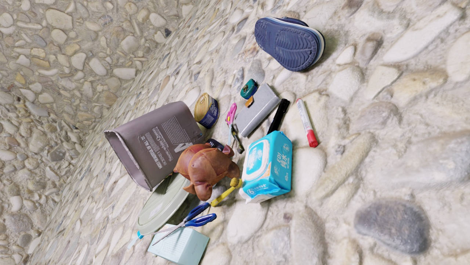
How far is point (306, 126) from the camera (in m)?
0.666
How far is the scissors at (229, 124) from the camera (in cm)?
88.4
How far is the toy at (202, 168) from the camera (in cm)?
79.8
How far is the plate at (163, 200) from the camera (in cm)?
91.8
